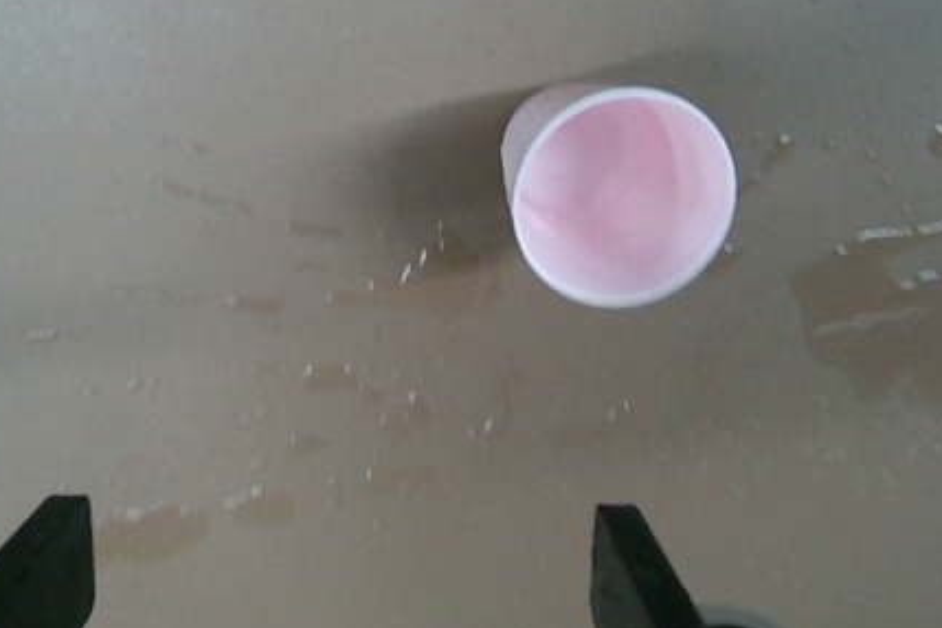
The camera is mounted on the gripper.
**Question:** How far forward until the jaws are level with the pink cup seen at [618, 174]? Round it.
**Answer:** 21 centimetres

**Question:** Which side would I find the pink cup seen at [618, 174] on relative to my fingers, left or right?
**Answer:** right

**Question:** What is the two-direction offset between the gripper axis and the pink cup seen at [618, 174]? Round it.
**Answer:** right 10 centimetres, then up 7 centimetres

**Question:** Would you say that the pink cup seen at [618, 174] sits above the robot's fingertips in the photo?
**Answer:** yes

